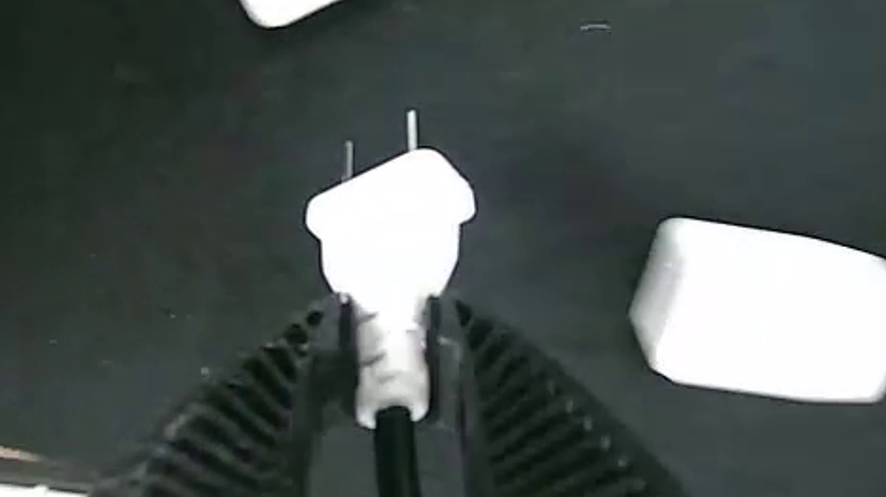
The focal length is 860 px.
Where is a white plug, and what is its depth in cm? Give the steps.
Pixel: (750, 310)
Edges: (775, 395), (799, 238)
Size in the image = √((799 − 775)² + (395 − 238)²) = 159 px
Physical size ≈ 3.4 cm
Distance = focal length × physical size / size in the image = 860 × 3.4 / 159 = 18.4 cm
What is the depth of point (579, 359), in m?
0.21
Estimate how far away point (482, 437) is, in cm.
10.1
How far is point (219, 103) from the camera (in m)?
0.18
